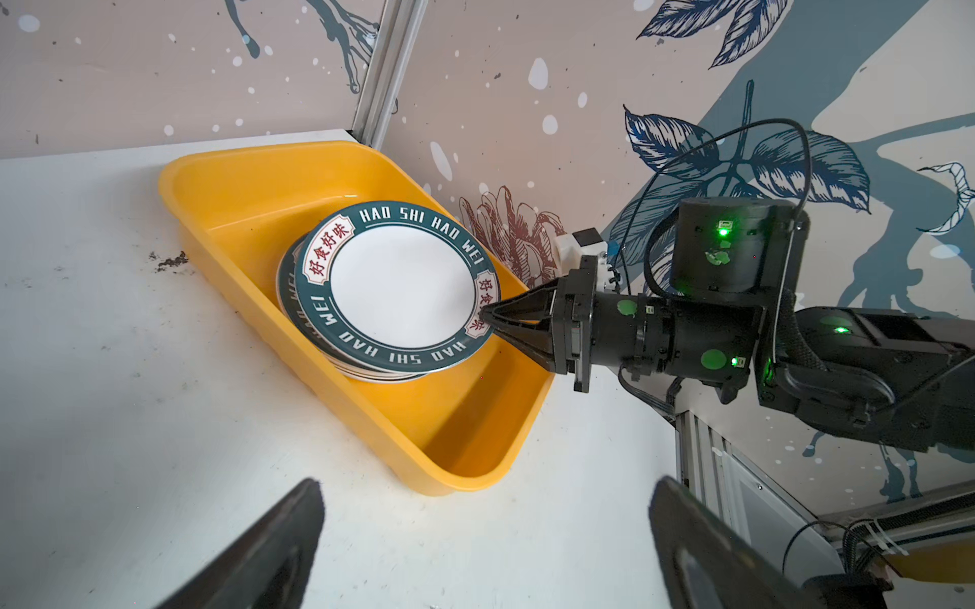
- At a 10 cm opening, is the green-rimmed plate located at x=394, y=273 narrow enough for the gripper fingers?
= No.
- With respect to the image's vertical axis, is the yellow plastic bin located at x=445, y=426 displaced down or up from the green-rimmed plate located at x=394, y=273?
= down
